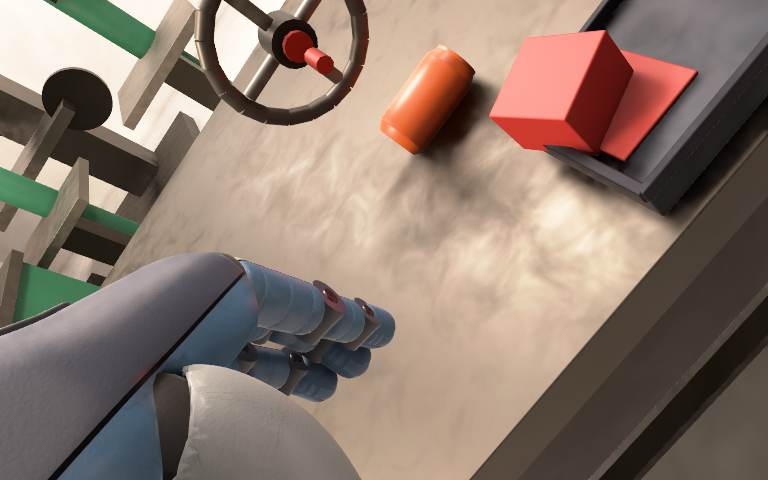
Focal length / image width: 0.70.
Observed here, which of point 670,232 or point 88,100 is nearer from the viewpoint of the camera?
point 670,232

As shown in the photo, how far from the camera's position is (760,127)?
15.63 inches

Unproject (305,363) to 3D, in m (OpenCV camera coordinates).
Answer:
(-0.026, 0.041, 0.181)

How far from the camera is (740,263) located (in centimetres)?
46.9

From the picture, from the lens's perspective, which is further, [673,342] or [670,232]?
[673,342]

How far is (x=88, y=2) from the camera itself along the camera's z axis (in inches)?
97.38

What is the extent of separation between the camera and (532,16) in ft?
2.040

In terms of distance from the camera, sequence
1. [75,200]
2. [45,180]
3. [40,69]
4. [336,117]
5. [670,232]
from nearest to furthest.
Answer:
[670,232] → [336,117] → [75,200] → [40,69] → [45,180]

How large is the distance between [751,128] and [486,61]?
0.318 metres

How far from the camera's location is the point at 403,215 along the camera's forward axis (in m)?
0.646

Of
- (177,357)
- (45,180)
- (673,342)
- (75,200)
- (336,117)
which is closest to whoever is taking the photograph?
(177,357)

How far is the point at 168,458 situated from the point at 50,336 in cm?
2.2

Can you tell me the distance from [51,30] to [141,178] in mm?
1618

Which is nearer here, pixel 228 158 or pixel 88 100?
pixel 228 158

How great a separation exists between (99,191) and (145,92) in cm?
331.7

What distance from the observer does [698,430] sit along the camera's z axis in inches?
43.17

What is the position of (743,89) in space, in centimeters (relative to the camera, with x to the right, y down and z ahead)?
(25.5, -10.7, 38.2)

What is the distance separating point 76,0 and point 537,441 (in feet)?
9.178

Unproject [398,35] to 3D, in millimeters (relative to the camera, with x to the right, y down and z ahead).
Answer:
(22, -310, 819)

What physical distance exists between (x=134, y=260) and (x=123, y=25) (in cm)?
180.2

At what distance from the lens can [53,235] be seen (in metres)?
2.528

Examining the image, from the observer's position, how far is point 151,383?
7.4cm

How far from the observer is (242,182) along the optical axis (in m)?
1.015
